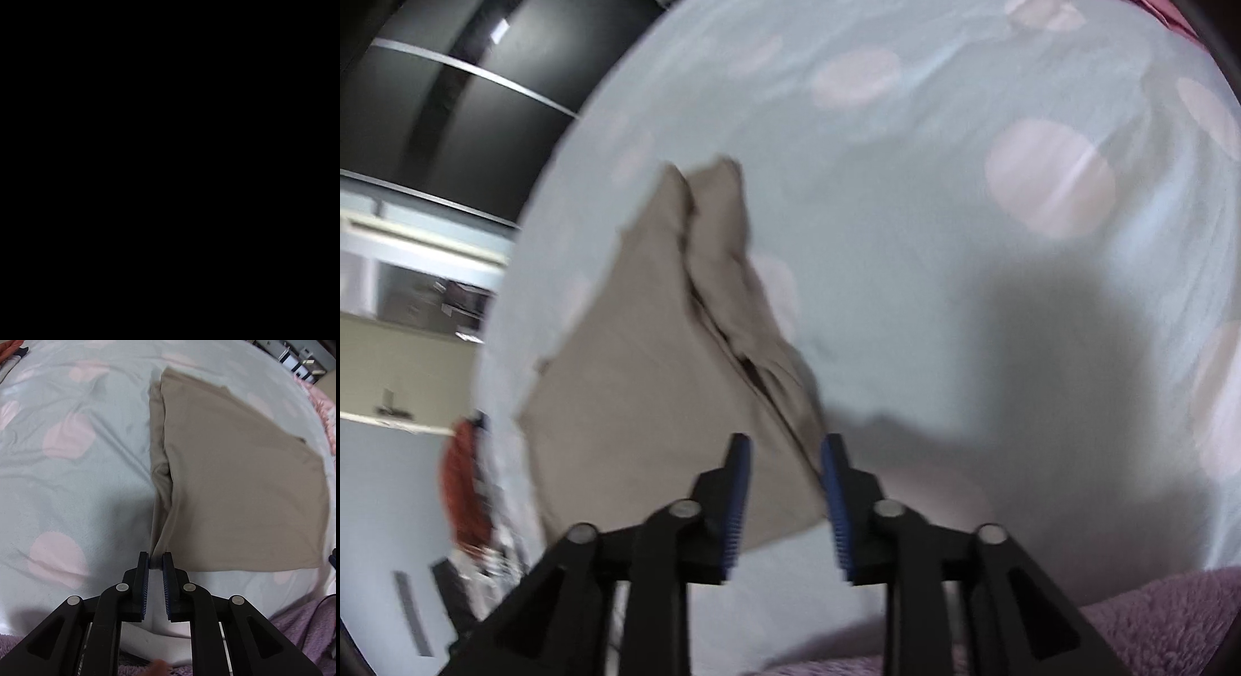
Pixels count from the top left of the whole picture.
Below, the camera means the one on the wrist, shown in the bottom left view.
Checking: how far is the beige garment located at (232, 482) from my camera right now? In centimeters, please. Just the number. 15.6
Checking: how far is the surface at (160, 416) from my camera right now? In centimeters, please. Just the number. 16.1
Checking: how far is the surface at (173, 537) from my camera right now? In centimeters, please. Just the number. 13.4
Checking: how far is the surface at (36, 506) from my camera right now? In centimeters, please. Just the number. 12.6
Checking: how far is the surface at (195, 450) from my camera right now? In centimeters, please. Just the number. 15.3
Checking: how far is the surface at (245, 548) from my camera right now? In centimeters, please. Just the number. 15.0
